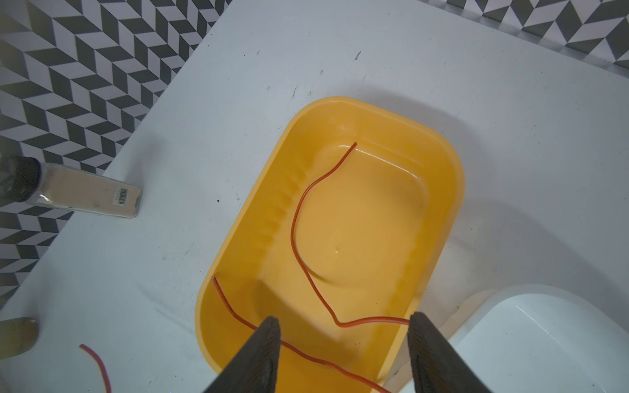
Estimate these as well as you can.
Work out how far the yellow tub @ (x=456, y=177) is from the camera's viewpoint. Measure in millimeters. 181 mm
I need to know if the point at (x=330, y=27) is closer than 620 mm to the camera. yes
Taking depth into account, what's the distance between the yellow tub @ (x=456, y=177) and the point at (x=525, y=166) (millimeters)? 108 mm
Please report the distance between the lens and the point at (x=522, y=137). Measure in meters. 0.23 m
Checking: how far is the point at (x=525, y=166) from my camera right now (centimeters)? 23 cm
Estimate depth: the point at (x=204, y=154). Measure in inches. 12 in
